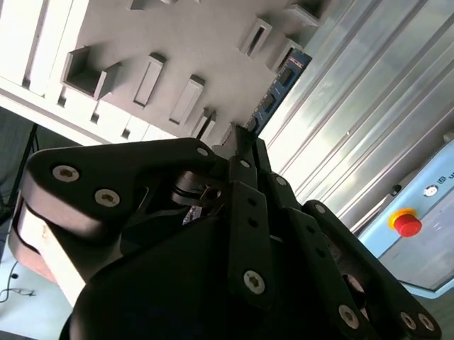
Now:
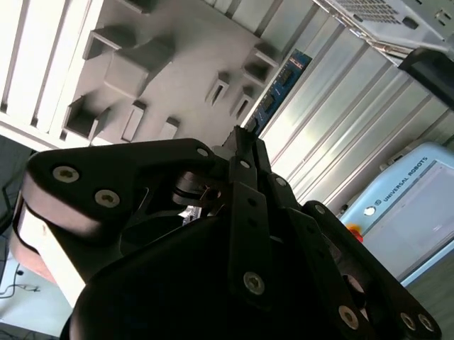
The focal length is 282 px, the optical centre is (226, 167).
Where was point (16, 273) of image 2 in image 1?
[10, 276]
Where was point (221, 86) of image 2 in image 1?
[262, 29]
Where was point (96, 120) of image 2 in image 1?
[103, 73]
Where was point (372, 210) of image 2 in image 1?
[433, 189]
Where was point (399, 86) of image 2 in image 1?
out of view
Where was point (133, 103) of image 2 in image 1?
[150, 55]
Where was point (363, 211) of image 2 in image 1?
[422, 191]
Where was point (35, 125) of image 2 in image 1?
[27, 87]
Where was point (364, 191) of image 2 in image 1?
[426, 167]
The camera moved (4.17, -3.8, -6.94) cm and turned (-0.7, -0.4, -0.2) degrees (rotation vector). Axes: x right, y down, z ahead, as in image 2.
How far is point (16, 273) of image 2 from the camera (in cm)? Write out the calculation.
Match in image 1: (10, 276)
Lens distortion: small
With the camera's turn undone = (10, 276) rotated by (0.7, 0.4, 0.2) degrees = (14, 271)
Shift in x = 14 - 16 = -2 px, too small to triangulate
Depth by eye ≈ 156.6 cm
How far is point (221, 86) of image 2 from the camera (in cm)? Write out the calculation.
Match in image 1: (262, 29)
Lens distortion: small
With the camera's turn undone = (262, 29) rotated by (0.7, 0.4, 0.2) degrees = (265, 25)
Shift in y = 25 - 86 = -61 px
Pixels from centre = 25 - 167 = -142 px
Depth = (focal length × move down - pixels from centre × move ahead) / shift = (282 × (-3.8) - (-142) × (-6.94)) / (-61) = (-1071.6 - 985.48) / (-61) = -2057.08 / (-61) = 33.7 cm
